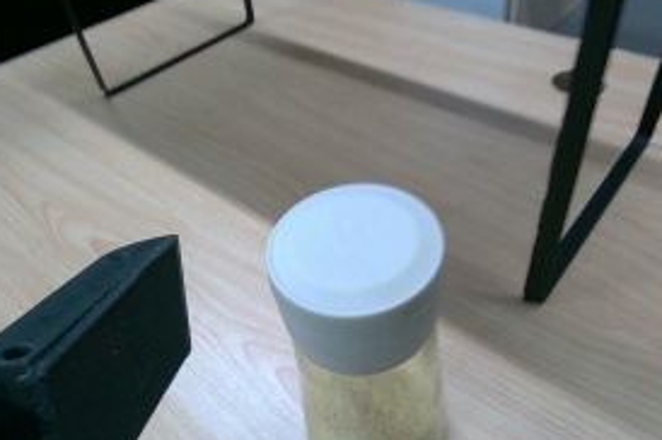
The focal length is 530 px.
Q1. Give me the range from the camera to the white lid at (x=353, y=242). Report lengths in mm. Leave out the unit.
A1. 200

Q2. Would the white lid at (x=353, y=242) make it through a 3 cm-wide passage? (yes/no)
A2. No.

